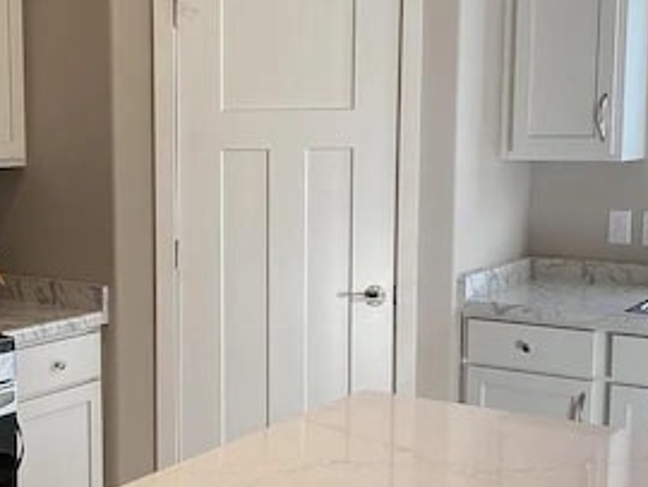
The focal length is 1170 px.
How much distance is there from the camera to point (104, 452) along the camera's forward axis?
3.66 meters

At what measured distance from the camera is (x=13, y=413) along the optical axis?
319 centimetres

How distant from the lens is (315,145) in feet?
12.2

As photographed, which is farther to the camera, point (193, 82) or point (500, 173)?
point (500, 173)

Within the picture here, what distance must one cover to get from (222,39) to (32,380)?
120cm

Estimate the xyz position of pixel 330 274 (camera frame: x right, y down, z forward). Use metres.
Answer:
(0.02, 0.10, 3.78)

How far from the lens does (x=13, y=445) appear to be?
3.20m

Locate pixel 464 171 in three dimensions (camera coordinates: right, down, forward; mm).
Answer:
(453, -236, 3951)

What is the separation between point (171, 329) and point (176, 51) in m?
0.86

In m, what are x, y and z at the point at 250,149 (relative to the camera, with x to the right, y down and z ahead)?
(-0.23, -0.29, 3.67)

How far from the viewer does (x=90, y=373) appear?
11.7 ft

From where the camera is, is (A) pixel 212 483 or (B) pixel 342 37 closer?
(A) pixel 212 483

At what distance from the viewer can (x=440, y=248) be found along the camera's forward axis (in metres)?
3.88

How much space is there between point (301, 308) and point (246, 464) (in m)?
1.79

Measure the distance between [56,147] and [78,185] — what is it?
146 millimetres

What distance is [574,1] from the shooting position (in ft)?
13.4

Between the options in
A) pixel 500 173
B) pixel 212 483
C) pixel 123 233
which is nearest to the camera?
pixel 212 483

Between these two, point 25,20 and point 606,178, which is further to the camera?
point 606,178

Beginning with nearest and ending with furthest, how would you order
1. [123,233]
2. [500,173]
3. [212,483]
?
[212,483]
[123,233]
[500,173]

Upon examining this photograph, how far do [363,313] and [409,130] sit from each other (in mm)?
602

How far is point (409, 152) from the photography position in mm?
3807

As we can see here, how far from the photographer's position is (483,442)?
7.04 ft

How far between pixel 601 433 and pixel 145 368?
1.77 metres
